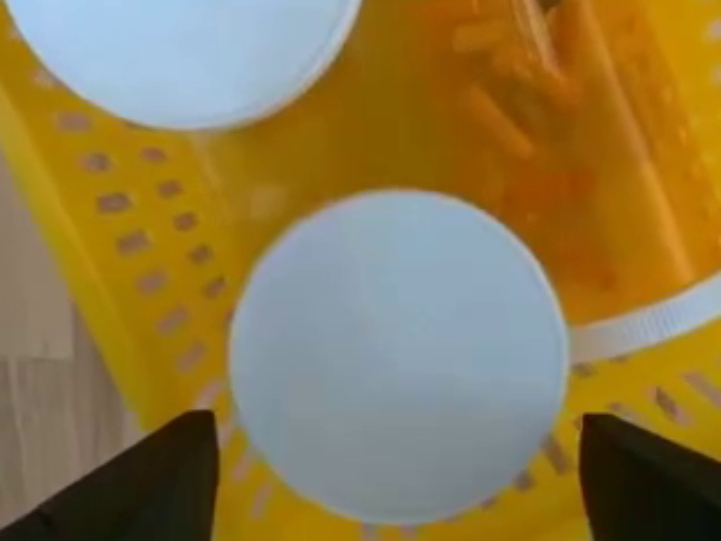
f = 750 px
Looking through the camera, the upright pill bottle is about 0.10 m away.
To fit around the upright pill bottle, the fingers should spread 0.04 m.
